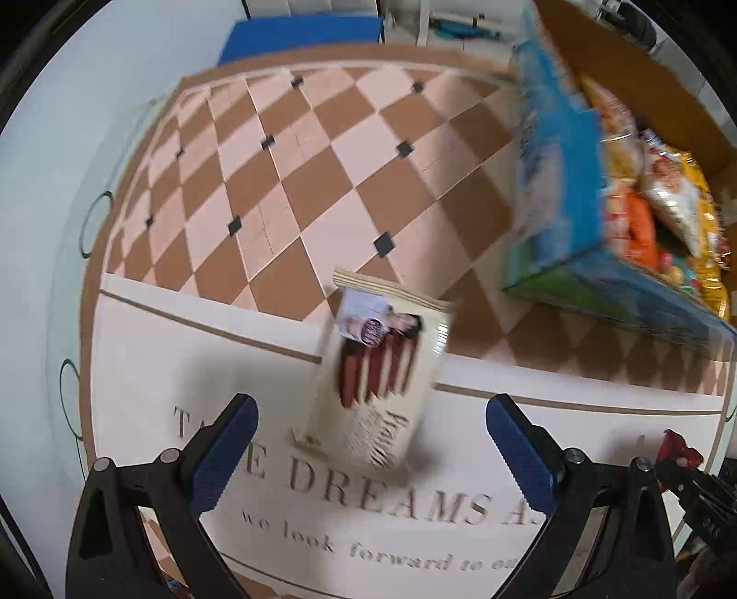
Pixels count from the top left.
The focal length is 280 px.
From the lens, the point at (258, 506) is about 185 millimeters away.
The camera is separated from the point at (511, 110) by 193 millimeters.
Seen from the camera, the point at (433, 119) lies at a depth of 203 millimeters.
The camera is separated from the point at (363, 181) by 203 millimeters.
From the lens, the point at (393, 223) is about 198 millimeters away.
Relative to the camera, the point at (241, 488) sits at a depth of 188 millimeters.
